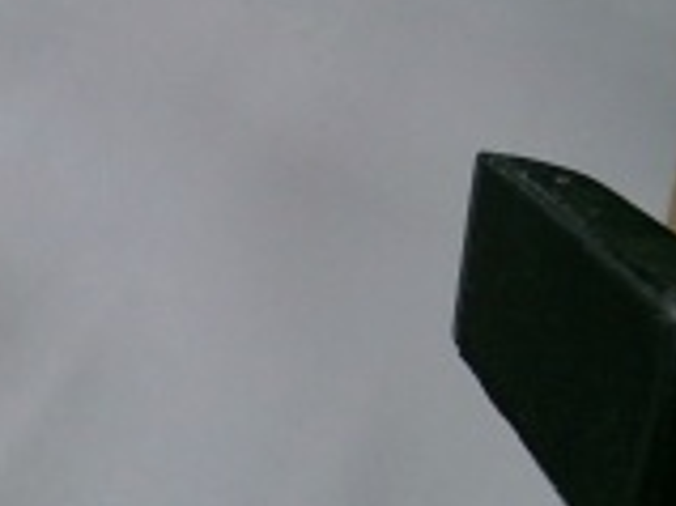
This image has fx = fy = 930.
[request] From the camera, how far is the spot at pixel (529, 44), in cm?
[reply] 31 centimeters.
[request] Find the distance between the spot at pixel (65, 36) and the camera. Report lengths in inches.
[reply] 9 inches.
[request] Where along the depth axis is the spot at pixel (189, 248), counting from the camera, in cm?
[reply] 21 centimeters.
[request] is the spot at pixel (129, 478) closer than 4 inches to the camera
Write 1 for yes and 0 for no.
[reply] 0
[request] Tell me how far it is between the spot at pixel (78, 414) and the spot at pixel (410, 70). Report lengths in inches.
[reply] 6 inches.
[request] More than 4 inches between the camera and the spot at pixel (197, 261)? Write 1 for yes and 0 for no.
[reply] 1
